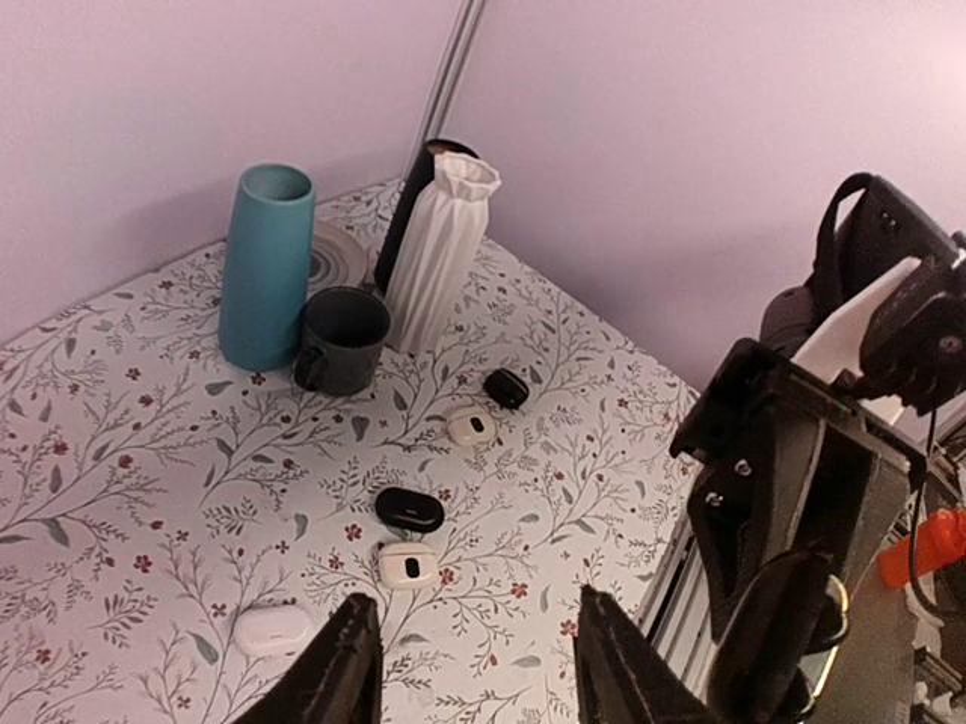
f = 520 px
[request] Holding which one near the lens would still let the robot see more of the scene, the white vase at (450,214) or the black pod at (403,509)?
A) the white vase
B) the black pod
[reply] B) the black pod
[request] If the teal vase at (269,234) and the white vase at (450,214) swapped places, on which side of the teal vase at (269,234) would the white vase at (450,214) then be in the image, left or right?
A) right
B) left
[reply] B) left
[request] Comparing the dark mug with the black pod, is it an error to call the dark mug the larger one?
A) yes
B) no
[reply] B) no
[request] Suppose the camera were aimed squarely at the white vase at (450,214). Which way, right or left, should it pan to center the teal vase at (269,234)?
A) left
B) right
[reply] A) left
